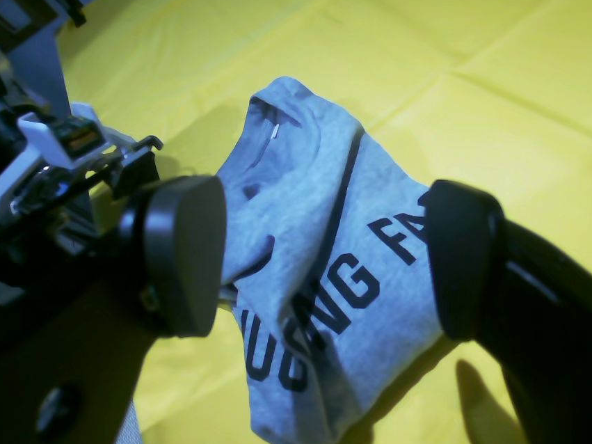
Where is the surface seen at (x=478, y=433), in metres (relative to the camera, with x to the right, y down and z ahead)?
(0.098, 0.113, 0.197)

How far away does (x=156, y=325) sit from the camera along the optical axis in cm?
8.5

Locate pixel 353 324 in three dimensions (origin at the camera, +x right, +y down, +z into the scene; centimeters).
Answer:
(3.4, 6.0, 22.0)

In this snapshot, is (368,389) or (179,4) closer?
(368,389)

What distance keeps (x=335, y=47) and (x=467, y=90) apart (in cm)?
16.9

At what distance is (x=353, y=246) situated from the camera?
24.5 cm

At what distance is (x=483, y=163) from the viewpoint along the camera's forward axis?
279mm

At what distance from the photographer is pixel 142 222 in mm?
78

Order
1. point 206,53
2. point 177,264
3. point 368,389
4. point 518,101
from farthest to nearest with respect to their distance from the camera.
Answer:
point 206,53
point 518,101
point 368,389
point 177,264

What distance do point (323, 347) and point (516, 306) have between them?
163 millimetres

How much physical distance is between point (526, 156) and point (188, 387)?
0.298 metres

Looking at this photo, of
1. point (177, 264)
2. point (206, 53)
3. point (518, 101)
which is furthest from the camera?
point (206, 53)

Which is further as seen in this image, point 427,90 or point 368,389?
point 427,90

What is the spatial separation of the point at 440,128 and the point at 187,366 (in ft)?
0.903

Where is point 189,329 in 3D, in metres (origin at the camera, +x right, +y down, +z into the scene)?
(-0.024, 0.024, 0.088)

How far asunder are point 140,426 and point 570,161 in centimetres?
35.7

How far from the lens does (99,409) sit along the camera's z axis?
6.9 cm

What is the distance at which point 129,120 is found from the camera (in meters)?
0.514

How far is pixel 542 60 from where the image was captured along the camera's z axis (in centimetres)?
30.8

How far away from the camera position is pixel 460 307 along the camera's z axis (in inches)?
3.33

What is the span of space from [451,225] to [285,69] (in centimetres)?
39.5

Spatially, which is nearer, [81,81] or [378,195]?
[378,195]

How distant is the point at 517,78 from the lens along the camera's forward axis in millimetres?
308
